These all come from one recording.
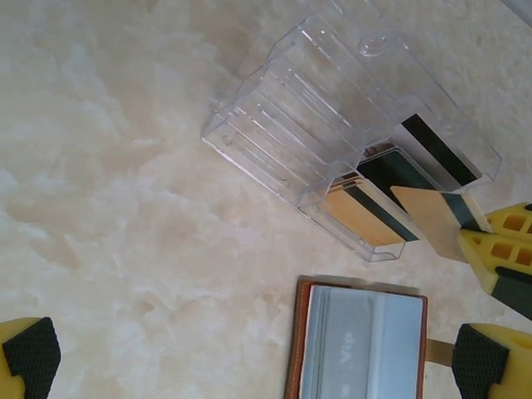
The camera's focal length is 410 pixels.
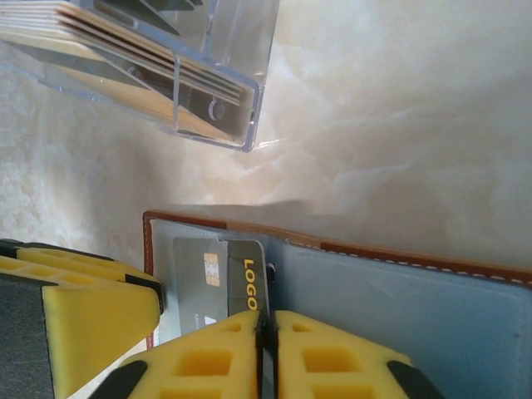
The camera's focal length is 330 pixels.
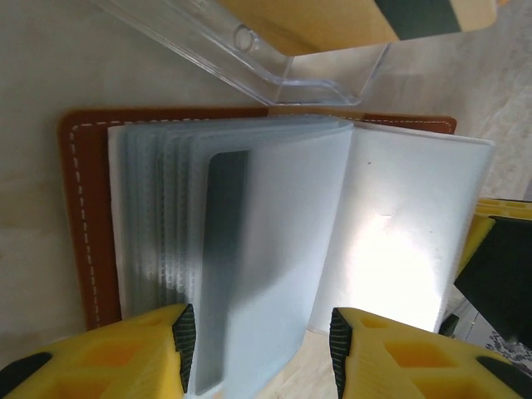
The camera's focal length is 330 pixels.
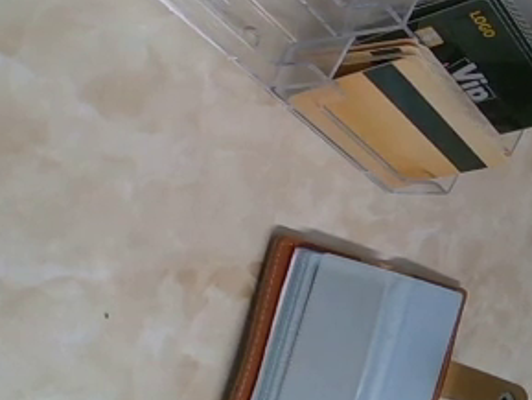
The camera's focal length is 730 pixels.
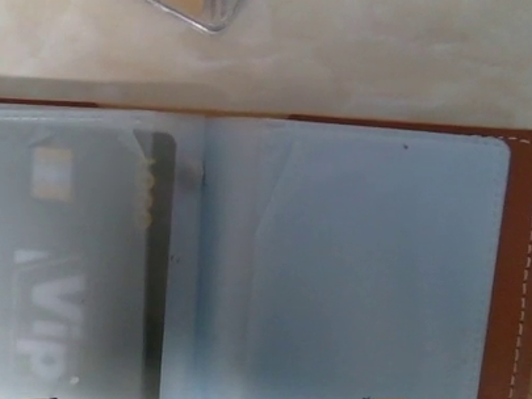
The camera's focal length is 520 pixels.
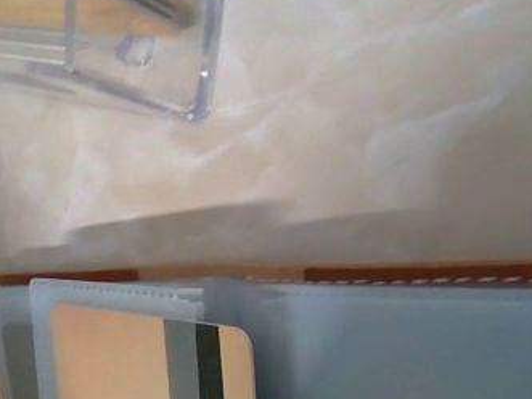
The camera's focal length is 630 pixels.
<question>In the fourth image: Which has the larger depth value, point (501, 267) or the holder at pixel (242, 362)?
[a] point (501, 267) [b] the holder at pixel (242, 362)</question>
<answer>[a]</answer>
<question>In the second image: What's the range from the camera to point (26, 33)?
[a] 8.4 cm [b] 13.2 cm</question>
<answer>[a]</answer>
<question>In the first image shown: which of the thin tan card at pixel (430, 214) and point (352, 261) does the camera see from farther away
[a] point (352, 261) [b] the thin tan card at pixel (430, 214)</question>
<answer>[a]</answer>
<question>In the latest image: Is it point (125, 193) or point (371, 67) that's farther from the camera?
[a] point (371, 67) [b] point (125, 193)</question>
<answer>[b]</answer>
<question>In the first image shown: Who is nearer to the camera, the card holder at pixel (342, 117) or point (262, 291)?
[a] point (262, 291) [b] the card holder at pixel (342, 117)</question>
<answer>[a]</answer>
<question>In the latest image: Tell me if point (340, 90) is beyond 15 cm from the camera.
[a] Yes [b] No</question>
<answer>[b]</answer>
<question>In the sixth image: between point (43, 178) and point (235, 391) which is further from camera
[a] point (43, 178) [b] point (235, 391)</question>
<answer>[a]</answer>
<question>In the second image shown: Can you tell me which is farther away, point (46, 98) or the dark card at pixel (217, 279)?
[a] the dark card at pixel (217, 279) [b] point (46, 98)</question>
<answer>[b]</answer>
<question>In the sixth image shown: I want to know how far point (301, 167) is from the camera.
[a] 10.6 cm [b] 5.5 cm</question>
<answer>[a]</answer>
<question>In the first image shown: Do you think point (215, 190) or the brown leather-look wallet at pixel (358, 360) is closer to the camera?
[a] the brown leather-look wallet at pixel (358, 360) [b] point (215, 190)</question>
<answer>[b]</answer>
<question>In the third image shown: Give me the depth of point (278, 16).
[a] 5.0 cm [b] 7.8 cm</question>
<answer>[b]</answer>
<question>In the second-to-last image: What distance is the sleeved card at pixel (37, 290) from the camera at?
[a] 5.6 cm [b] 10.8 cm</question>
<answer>[b]</answer>
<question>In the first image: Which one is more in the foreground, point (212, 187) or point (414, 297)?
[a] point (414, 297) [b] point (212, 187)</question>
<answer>[b]</answer>
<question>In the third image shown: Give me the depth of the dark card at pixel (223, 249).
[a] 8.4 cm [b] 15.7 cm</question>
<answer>[a]</answer>
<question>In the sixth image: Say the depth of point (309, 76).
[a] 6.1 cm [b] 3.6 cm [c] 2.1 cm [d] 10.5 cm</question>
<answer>[d]</answer>
